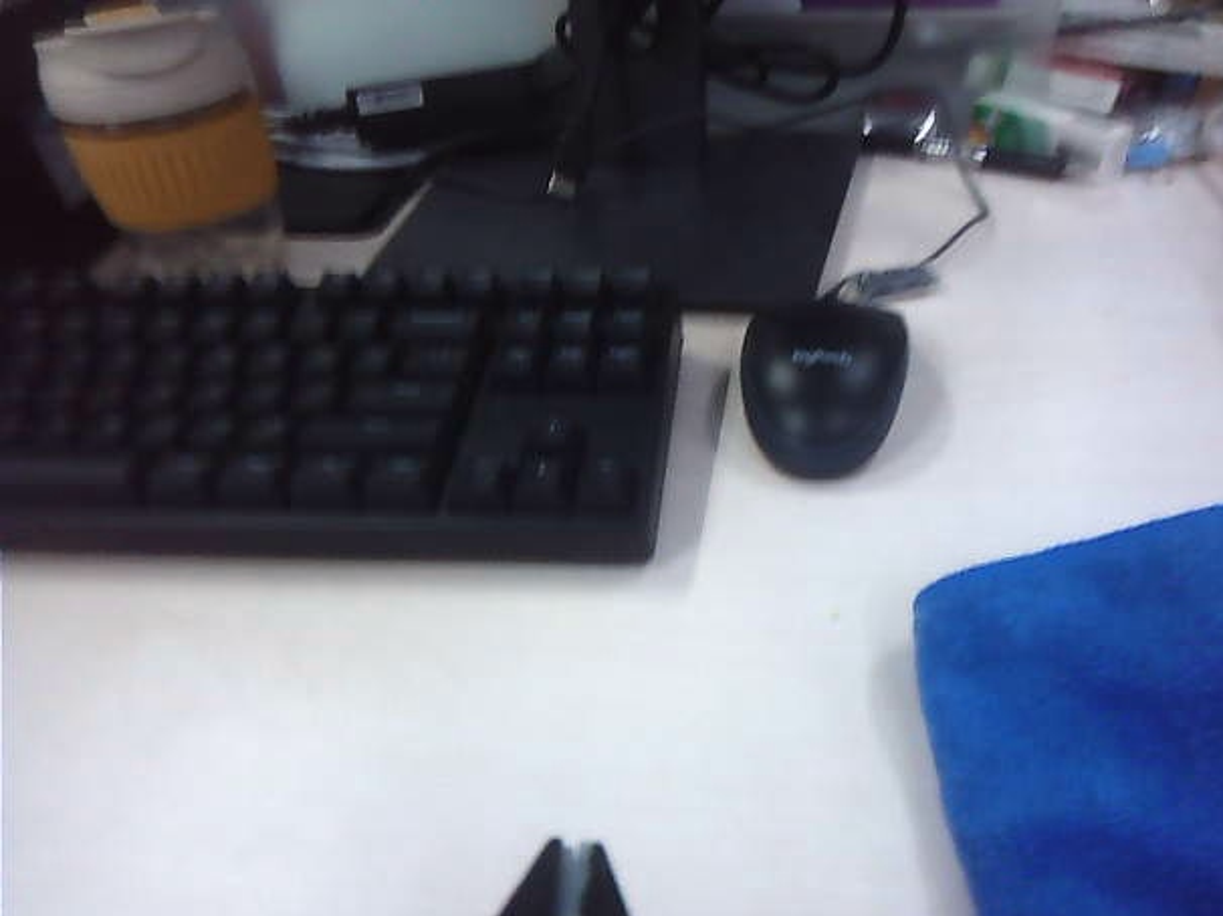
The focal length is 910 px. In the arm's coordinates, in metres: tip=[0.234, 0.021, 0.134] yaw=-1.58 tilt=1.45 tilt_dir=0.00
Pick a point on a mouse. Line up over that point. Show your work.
Mouse: pixel (822, 364)
Spot straight below the gripper: below the picture
Offset right in the picture ≈ 0.057 m
Offset up in the picture ≈ 0.234 m
Picture right, in the arm's axes = (cos(yaw), sin(yaw)) = (cos(-1.58), sin(-1.58)) = (-0.009, -1.000)
Picture up, in the arm's axes = (-sin(yaw), cos(yaw)) = (1.000, -0.009)
Move = offset right × picture right + offset up × picture up = 0.057 × (-0.009, -1.000) + 0.234 × (1.000, -0.009) = (0.233, -0.059) m
Goal = tip + move = (0.234, 0.021) + (0.233, -0.059) = (0.467, -0.038) m
Distance to move = √(0.233² + (-0.059)²) = 0.240 m
Lined up to begin with (within 0.02 m)? 0.240 ≥ 0.02, so no
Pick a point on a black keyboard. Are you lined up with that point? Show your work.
Black keyboard: pixel (384, 414)
Spot straight below the gripper: below the picture
Offset right in the picture ≈ -0.096 m
Offset up in the picture ≈ 0.214 m
Picture right, in the arm's axes = (cos(yaw), sin(yaw)) = (cos(-1.58), sin(-1.58)) = (-0.009, -1.000)
Picture up, in the arm's axes = (-sin(yaw), cos(yaw)) = (1.000, -0.009)
Move = offset right × picture right + offset up × picture up = -0.096 × (-0.009, -1.000) + 0.214 × (1.000, -0.009) = (0.215, 0.094) m
Goal = tip + move = (0.234, 0.021) + (0.215, 0.094) = (0.449, 0.115) m
Distance to move = √(0.215² + 0.094²) = 0.235 m
Lined up (within 0.02 m)? 0.235 ≥ 0.02, so no
